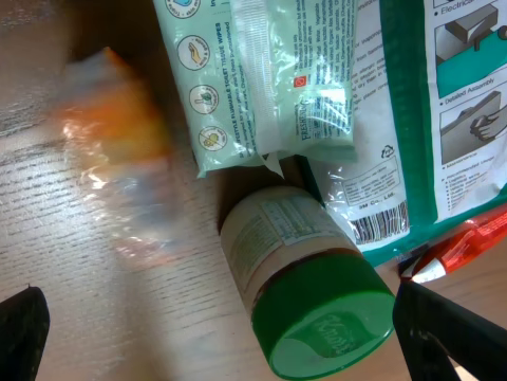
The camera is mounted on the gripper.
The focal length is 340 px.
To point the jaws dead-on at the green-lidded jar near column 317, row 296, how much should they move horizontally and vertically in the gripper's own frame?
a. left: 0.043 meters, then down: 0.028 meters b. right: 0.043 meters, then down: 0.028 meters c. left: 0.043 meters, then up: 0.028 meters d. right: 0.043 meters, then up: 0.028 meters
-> b
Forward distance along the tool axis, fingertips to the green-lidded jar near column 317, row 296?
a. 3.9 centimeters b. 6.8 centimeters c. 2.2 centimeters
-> a
